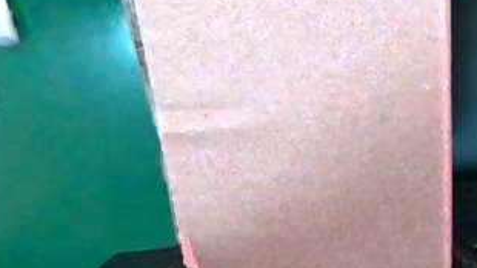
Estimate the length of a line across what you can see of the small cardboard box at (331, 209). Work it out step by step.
Real size ≈ 5.4 cm
Endpoints: (177, 235), (451, 190)
Apparent size = √((451 − 177)² + (235 − 190)²) = 278 px
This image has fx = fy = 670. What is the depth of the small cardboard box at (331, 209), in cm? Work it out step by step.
Depth = focal length × real size ÷ apparent size = 670 × 5.4 ÷ 278 = 13.0 cm
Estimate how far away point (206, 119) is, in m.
0.127
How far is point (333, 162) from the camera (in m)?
0.125
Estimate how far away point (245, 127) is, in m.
0.126
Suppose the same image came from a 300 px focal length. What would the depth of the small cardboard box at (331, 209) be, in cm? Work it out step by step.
Depth = focal length × real size ÷ apparent size = 300 × 5.4 ÷ 278 = 5.8 cm
